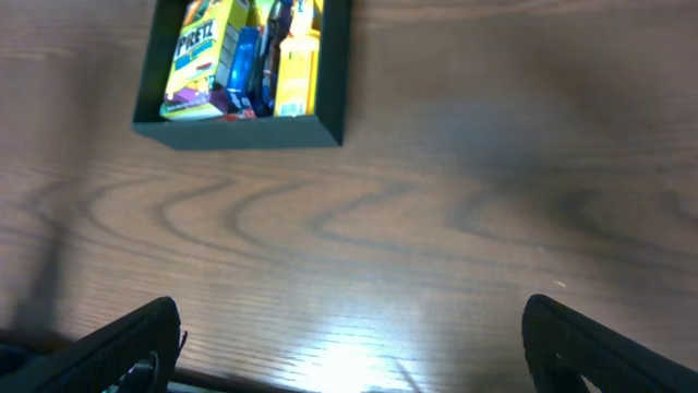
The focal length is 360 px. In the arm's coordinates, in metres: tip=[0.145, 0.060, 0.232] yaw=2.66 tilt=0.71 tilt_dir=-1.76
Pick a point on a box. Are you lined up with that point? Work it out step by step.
Box: pixel (303, 131)
Spot straight below the gripper: (411, 295)
Error right in the image ~ -0.094 m
Error up in the image ~ 0.153 m
Image right, in the arm's axes = (cos(yaw), sin(yaw)) = (cos(2.66), sin(2.66)) = (-0.886, 0.463)
Image up, in the arm's axes = (-sin(yaw), cos(yaw)) = (-0.463, -0.886)
Move = error right * image right + error up * image up = -0.094 * (-0.886, 0.463) + 0.153 * (-0.463, -0.886) = (0.012, -0.179) m
Goal = tip + move = (0.145, 0.060) + (0.012, -0.179) = (0.157, -0.119) m
Distance to move = sqrt(0.012**2 + (-0.179)**2) = 0.179 m
Lined up (within 0.02 m)? 0.179 >= 0.02, so no
